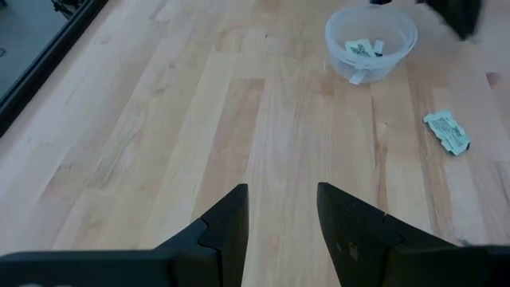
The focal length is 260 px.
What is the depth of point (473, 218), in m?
0.240
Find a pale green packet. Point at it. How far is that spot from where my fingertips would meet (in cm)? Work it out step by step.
Where the fingertips would meet: at (281, 191), depth ≈ 11.0 cm
Pale green packet: at (449, 131), depth ≈ 28.6 cm
Ahead = object depth - fingertip depth = 28.6 - 11.0 = 17.6 cm
Right of the fingertips ≈ 20.5 cm
Down from the fingertips ≈ -3.5 cm
Distance = √(ahead² + right² + down²) = √(17.6² + 20.5² + (-3.5)²) = 27.2 cm
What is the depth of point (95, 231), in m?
0.269
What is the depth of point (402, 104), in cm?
31.5
